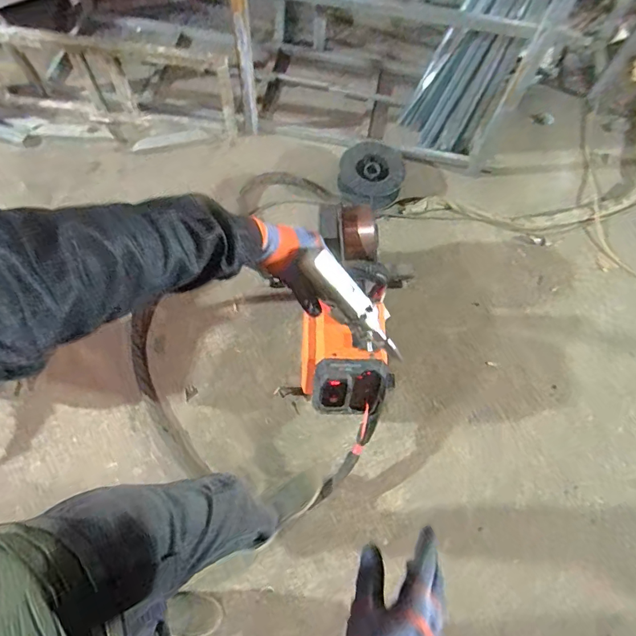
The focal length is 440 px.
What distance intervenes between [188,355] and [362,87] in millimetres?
1322

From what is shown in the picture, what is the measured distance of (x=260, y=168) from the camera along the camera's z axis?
69.93 inches

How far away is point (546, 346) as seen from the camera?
1511 millimetres

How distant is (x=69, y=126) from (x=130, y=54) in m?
0.351

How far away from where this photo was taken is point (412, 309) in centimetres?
149.9

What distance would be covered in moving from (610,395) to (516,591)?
68.6 centimetres

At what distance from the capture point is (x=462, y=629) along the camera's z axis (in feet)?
3.919

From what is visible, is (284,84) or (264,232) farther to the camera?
(284,84)

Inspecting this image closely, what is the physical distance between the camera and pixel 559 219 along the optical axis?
5.531 ft

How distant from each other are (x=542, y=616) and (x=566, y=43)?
7.573 feet

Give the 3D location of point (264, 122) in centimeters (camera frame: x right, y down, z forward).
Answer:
(-22.0, -79.9, 179.6)

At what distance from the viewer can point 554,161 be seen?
178.7 cm

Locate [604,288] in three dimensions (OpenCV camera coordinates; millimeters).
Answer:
(1050, -109, 1605)

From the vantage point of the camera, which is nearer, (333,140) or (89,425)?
(89,425)

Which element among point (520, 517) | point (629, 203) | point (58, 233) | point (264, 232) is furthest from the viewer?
point (629, 203)

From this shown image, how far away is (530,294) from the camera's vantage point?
158.7 cm

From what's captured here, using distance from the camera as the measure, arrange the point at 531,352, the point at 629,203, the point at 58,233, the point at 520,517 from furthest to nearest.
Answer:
the point at 629,203, the point at 531,352, the point at 520,517, the point at 58,233

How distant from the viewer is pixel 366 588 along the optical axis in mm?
431

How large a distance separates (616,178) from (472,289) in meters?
0.823

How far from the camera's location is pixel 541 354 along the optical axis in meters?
1.498

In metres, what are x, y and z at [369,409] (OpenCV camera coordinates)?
(0.147, 0.263, 1.262)

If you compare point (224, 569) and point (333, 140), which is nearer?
point (224, 569)

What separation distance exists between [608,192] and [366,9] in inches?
52.20
